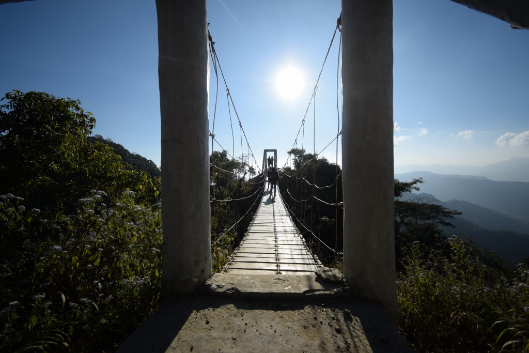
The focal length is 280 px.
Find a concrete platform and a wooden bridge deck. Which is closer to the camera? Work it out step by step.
Concrete platform: pixel (272, 286), depth: about 295.7 cm
Wooden bridge deck: pixel (273, 244), depth: about 514.7 cm
Compare the depths: 295.7 < 514.7
Closer to the camera: concrete platform
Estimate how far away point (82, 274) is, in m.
2.71
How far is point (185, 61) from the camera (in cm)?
289.4
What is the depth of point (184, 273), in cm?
287.1
